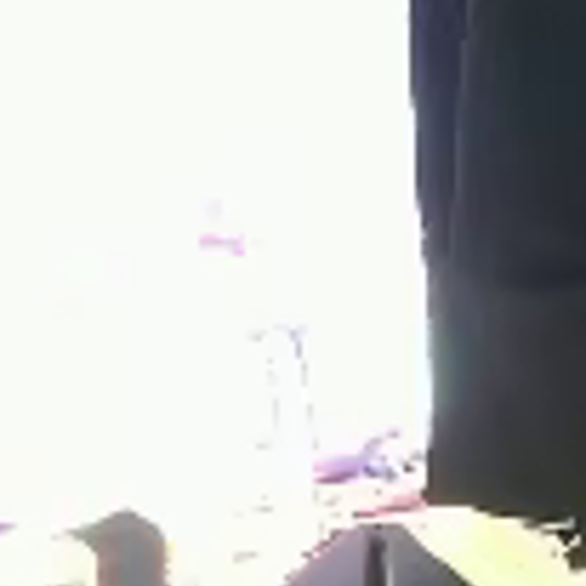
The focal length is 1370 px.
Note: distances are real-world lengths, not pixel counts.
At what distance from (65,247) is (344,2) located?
115 millimetres

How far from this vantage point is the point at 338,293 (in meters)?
0.422

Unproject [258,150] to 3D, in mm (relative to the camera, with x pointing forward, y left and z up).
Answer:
(426, 10, 44)

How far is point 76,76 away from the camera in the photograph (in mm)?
432

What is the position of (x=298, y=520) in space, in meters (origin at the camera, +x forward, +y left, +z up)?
(0.423, -0.002, -0.071)

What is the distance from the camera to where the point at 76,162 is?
431 millimetres

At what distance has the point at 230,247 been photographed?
0.426 m

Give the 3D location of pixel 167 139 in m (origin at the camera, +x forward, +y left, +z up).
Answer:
(0.428, 0.039, 0.048)

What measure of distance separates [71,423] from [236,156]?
0.098m

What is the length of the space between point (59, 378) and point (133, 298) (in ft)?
0.112

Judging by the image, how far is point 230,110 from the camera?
16.81 inches

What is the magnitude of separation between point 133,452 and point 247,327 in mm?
53

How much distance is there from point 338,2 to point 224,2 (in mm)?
35

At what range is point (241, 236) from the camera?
0.426 m

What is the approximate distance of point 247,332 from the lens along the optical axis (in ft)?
1.394

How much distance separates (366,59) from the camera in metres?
0.424

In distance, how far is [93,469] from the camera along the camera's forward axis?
429 millimetres

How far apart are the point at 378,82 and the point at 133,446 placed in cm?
13.6
